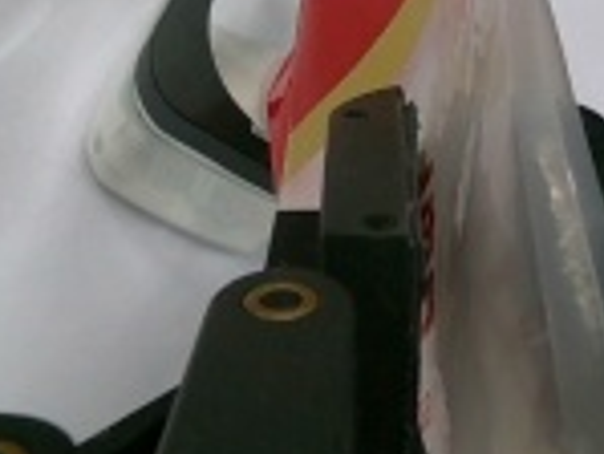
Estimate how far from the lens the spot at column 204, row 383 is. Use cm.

around 6.9 centimeters

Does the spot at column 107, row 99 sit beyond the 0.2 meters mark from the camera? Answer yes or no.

yes

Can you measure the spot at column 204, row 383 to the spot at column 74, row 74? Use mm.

around 231 millimeters

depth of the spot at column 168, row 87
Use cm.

around 20.9 centimeters

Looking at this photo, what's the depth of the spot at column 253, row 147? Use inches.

around 8.4 inches

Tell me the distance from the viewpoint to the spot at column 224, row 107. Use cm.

around 21.3 centimeters

